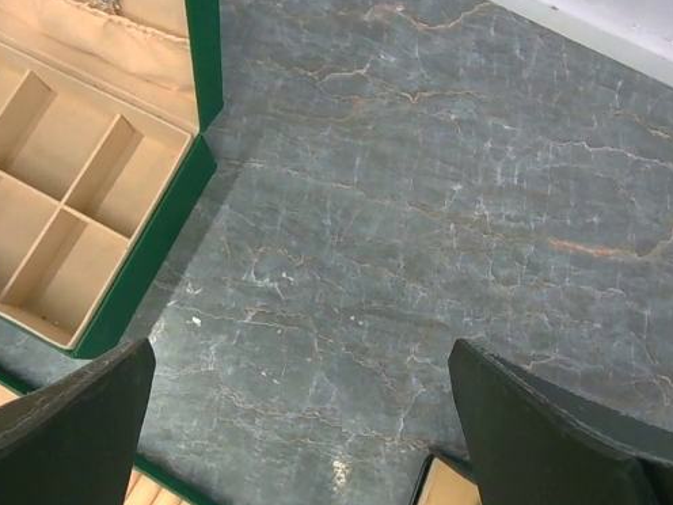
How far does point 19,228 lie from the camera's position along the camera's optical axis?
39.6 centimetres

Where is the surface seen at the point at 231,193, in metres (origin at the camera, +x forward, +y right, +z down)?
(0.415, -0.083, -0.046)

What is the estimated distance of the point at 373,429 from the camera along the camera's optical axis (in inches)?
14.99

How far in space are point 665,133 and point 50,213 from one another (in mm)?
490

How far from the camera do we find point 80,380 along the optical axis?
0.106 meters

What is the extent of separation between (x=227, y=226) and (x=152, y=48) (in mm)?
136

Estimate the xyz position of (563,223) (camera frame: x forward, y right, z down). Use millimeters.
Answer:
(421, 175, -22)

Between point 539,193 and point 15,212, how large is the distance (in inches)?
16.09

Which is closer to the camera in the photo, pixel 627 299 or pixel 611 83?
pixel 627 299

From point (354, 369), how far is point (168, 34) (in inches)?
10.07

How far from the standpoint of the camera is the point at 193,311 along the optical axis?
0.394 metres

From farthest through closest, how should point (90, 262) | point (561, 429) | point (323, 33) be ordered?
point (323, 33)
point (90, 262)
point (561, 429)

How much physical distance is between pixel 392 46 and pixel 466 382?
37.2cm

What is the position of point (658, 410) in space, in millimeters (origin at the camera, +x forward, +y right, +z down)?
(393, 235, 116)

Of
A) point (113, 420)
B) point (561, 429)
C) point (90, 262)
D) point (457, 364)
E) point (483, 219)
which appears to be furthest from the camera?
point (483, 219)

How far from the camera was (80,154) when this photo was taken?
0.412 meters

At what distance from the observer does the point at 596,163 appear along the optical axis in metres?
0.433

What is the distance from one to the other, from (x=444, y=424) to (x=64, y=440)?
13.06 inches

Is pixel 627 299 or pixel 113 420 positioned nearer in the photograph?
pixel 113 420

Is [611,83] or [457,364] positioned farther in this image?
[611,83]

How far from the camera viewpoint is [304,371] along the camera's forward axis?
0.388 m

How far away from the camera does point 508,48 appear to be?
1.482 feet

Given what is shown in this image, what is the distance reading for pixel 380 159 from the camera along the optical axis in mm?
426
